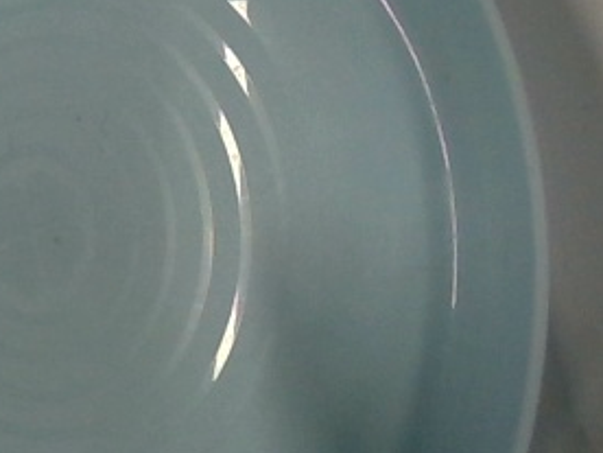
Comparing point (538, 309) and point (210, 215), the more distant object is point (210, 215).
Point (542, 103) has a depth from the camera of 13 centimetres.
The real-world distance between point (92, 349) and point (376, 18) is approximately 8 centimetres.
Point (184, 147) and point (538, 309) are 6 centimetres apart.
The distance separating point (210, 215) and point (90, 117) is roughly 3 centimetres.
